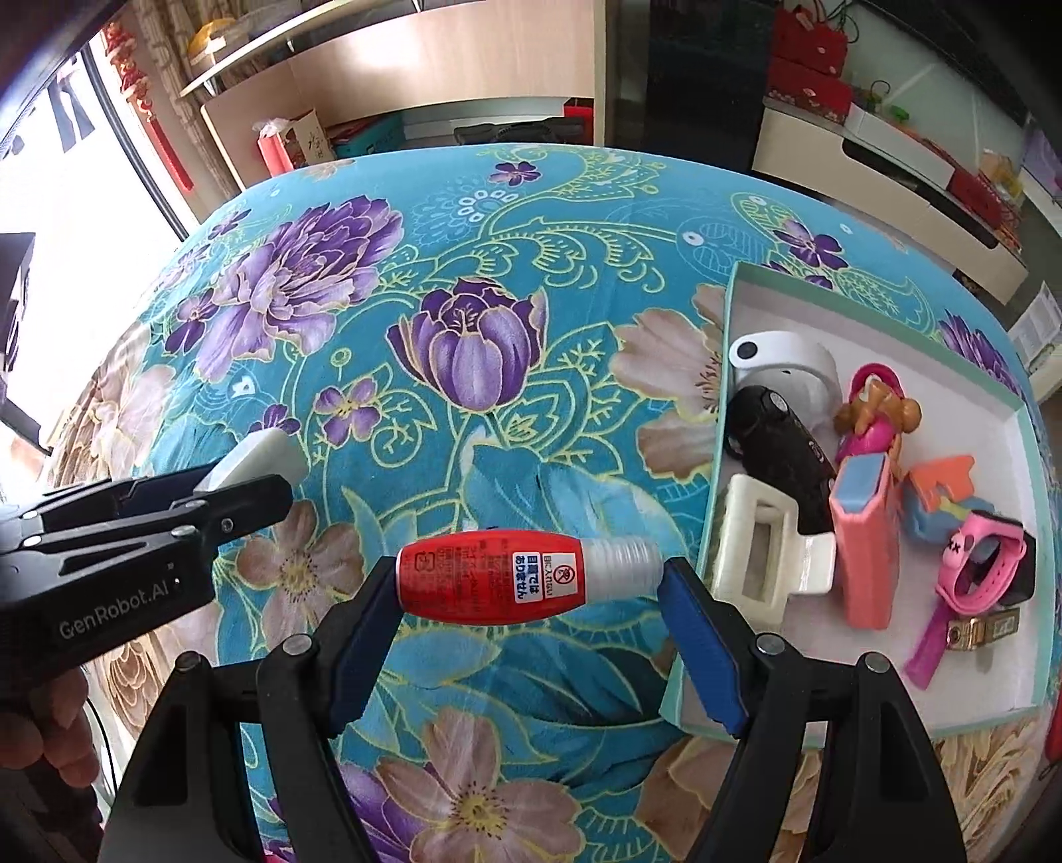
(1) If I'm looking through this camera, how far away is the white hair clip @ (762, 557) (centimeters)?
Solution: 12.9
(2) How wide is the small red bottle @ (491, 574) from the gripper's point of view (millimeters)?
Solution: 26
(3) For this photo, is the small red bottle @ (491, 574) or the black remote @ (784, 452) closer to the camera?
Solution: small red bottle
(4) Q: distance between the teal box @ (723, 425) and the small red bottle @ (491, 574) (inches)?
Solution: 4.1
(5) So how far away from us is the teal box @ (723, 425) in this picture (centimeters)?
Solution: 14.5
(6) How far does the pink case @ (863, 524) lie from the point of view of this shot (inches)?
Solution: 3.8
